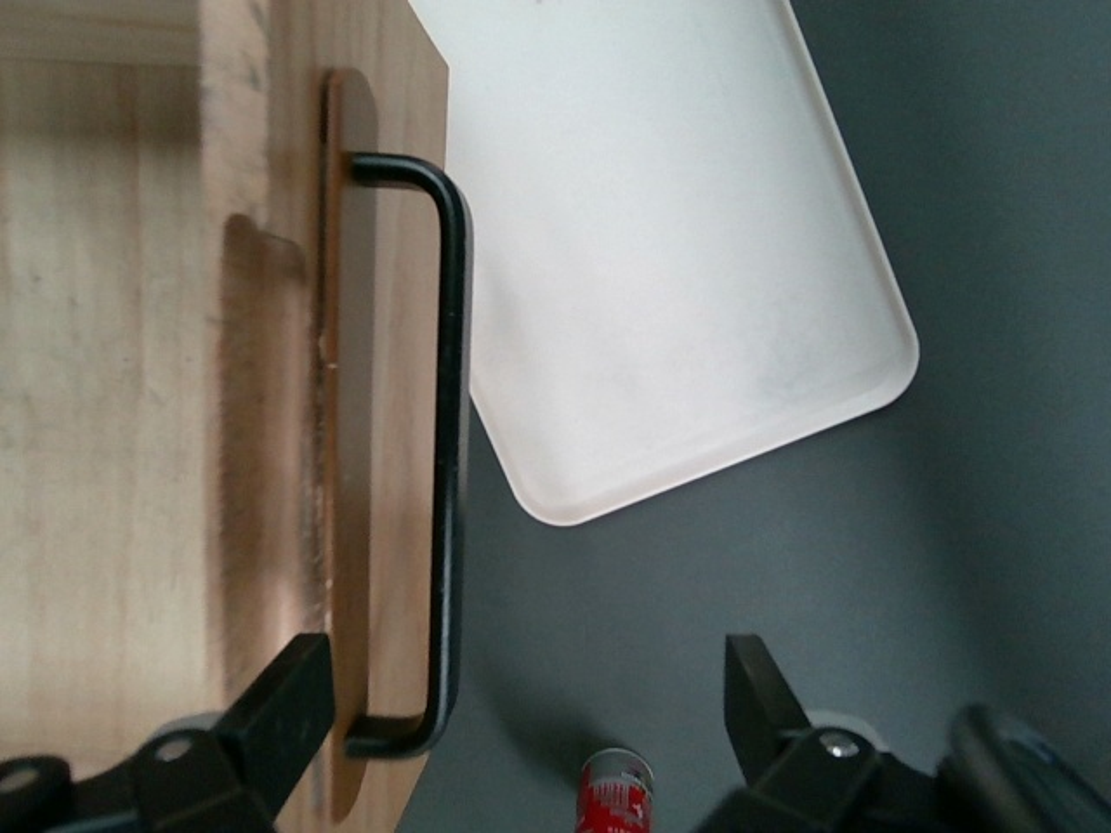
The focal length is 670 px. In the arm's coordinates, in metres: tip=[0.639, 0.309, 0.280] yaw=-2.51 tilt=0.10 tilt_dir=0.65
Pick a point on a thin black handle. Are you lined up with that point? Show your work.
Thin black handle: at (372, 736)
Spot straight below the gripper: (596, 440)
Gap right in the picture: about -0.043 m
Gap up in the picture: about -0.033 m
Picture right, in the arm's axes = (cos(yaw), sin(yaw)) = (cos(-2.51), sin(-2.51)) = (-0.807, -0.590)
Picture up, in the arm's axes = (-sin(yaw), cos(yaw)) = (0.590, -0.807)
Move = gap right * picture right + gap up * picture up = -0.043 * (-0.807, -0.590) + (-0.033) * (0.590, -0.807) = (0.015, 0.052) m
New position = tip + move = (0.639, 0.309) + (0.015, 0.052) = (0.654, 0.361) m
Distance to move = sqrt(0.015^2 + 0.052^2) = 0.054 m
Lined up (within 0.02 m)? 0.054 >= 0.02, so no
